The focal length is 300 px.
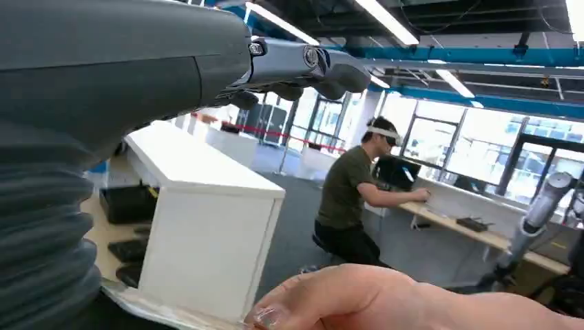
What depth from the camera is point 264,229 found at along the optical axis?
57.8 cm

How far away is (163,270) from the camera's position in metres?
0.477

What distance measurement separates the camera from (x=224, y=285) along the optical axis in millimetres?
557

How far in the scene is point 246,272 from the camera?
22.92 inches
